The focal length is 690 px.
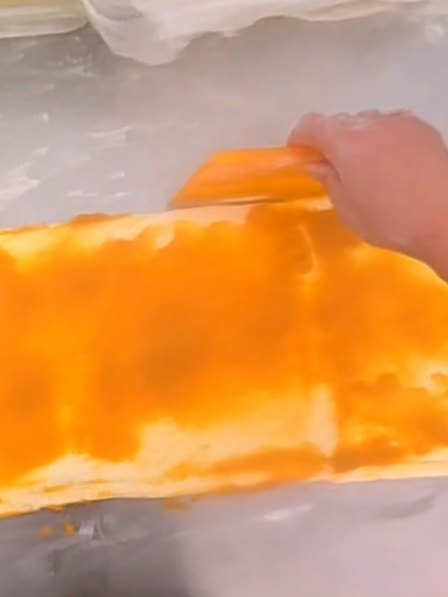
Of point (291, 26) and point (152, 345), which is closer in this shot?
point (152, 345)

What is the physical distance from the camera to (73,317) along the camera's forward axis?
619 millimetres

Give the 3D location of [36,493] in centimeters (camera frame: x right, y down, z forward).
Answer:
(-16.9, 17.7, 59.4)

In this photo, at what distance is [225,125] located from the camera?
26.84 inches

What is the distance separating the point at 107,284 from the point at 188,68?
0.747 ft

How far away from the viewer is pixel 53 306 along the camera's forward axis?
2.015 feet

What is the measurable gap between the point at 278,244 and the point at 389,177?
16.4cm

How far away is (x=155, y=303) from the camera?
63.8cm

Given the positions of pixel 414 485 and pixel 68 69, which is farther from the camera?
pixel 414 485

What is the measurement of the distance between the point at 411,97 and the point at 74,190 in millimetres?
343

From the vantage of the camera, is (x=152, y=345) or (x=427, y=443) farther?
(x=427, y=443)

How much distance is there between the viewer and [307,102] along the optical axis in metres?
0.70

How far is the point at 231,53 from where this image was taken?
27.30 inches

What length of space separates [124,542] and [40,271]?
26.4cm

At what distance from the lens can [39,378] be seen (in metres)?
0.60

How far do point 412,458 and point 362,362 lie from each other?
10.6cm

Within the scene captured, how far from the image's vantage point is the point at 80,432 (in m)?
0.61

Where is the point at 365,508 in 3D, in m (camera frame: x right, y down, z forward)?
(0.136, 0.211, 0.714)

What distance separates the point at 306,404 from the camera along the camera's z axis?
0.66m

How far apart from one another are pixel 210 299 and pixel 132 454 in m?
0.16

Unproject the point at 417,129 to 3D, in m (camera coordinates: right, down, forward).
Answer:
(0.139, -0.124, 0.556)
